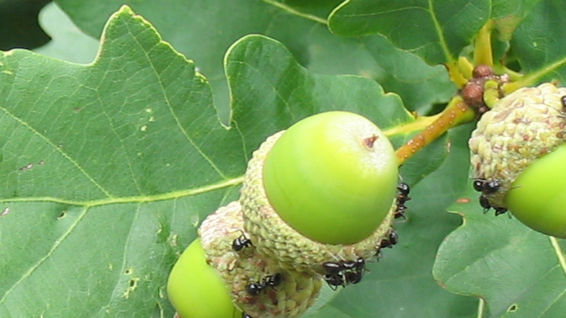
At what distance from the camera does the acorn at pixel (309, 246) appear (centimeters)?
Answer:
around 19.5 cm
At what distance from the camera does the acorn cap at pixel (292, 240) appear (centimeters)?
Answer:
around 19.5 cm
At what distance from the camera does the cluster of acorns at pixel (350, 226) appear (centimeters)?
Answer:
around 19.1 cm
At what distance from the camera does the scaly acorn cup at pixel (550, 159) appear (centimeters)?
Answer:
around 19.0 cm
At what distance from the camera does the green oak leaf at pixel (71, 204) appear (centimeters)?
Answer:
around 21.2 cm
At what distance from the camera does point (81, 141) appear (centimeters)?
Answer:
around 21.2 cm
